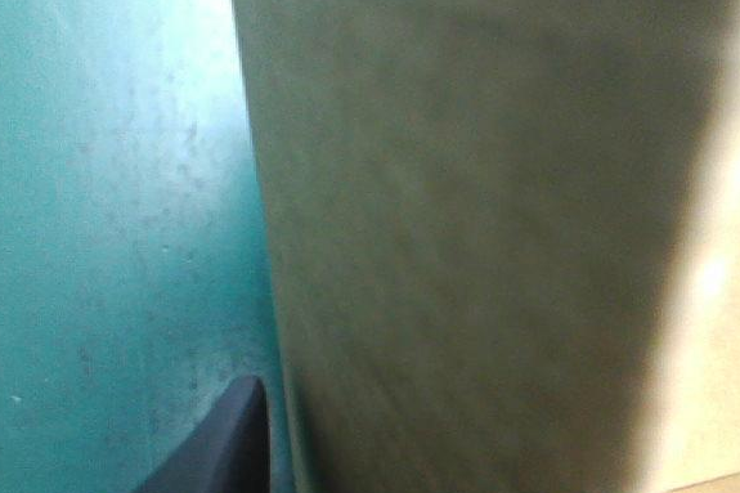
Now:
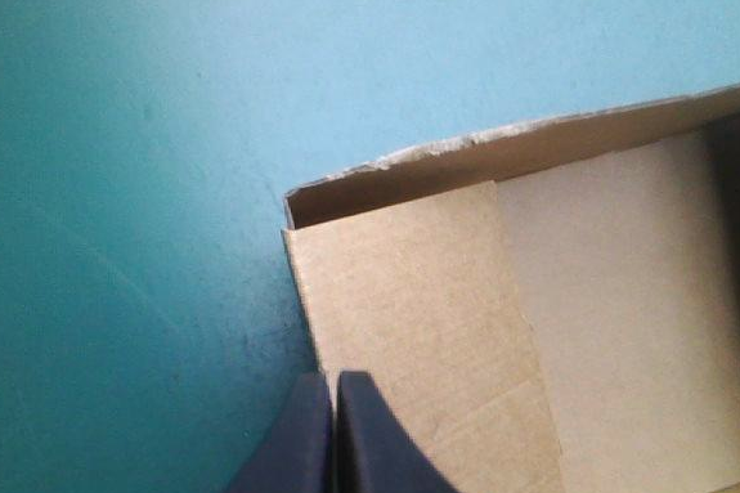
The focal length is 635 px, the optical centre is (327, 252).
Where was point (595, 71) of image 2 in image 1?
out of view
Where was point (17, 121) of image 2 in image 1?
out of view
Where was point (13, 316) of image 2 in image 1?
out of view
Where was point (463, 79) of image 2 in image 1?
out of view
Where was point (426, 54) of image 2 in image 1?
out of view
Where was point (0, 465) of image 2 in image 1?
out of view
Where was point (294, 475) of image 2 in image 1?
on the gripper
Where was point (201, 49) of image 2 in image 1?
out of view
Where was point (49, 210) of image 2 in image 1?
out of view
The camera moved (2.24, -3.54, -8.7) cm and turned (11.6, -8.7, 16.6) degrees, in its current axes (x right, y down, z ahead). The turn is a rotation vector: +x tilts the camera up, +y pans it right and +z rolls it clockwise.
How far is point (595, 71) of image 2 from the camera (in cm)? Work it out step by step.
In image 1: out of view, so can't triangulate
Depth ≈ 36.4 cm
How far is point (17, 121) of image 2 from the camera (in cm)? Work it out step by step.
In image 1: out of view, so can't triangulate
Depth ≈ 35.1 cm
